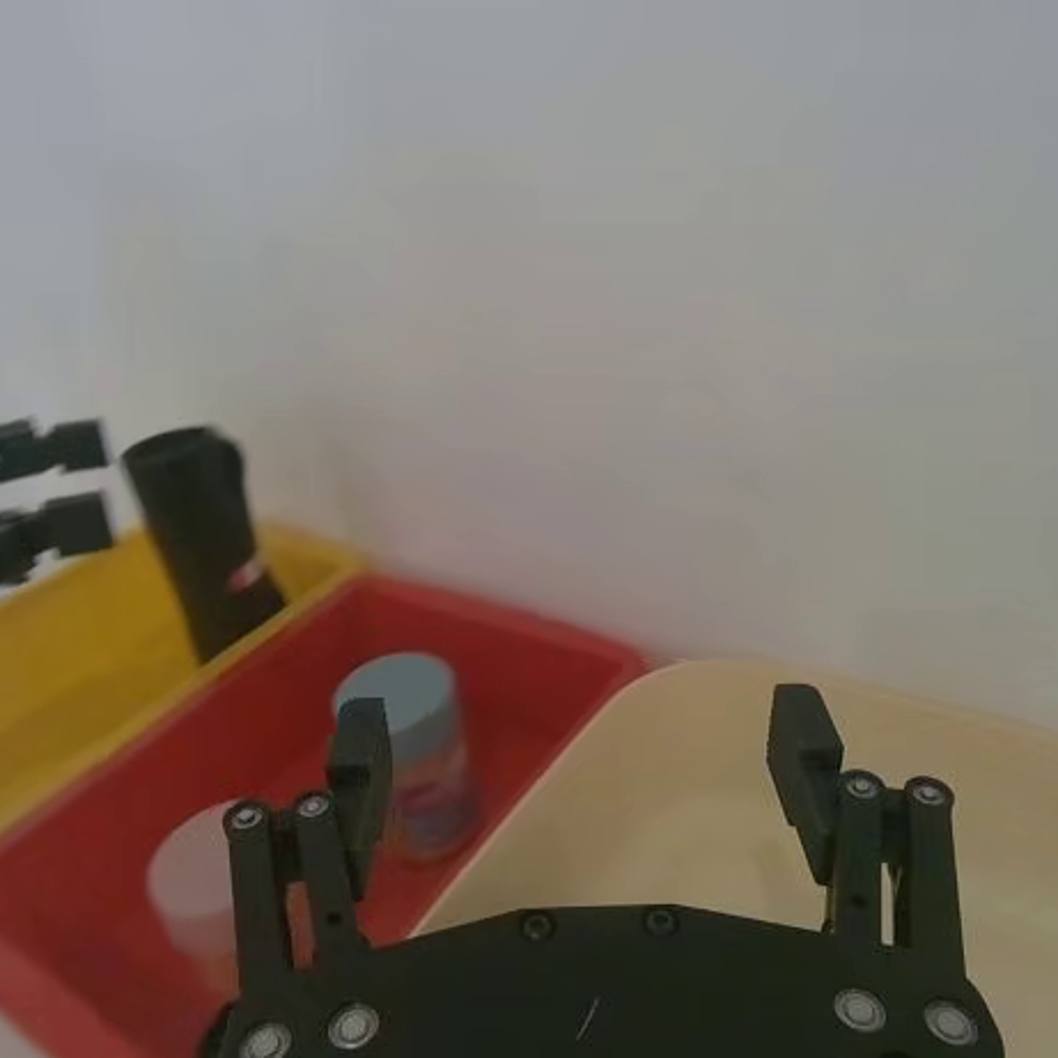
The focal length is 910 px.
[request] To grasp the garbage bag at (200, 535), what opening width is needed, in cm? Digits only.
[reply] 4.6
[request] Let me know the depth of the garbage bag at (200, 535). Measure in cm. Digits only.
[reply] 42.5
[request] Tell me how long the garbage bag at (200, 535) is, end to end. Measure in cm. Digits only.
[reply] 10.6
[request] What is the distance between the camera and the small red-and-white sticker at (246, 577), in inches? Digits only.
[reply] 17.6
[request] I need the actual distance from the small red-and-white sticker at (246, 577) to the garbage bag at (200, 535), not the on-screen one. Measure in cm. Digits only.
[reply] 3.4
